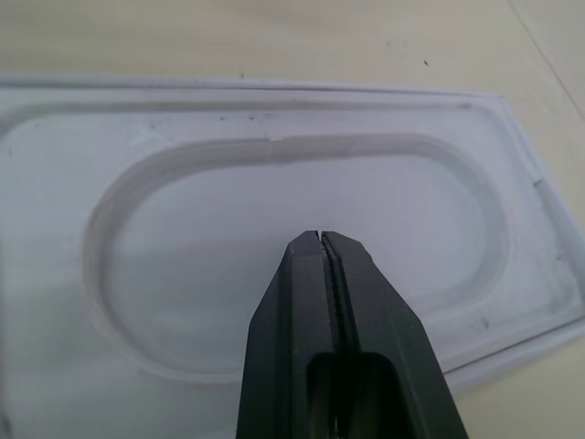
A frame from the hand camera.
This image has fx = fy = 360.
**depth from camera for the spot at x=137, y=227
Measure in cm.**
~9.1 cm

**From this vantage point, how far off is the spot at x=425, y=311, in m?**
~0.106 m

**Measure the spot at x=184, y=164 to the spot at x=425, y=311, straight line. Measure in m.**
~0.081 m

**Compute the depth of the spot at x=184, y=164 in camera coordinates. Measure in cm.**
~9.9 cm

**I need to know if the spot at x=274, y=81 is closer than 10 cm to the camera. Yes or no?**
no

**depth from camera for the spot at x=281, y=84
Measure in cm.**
~11.8 cm

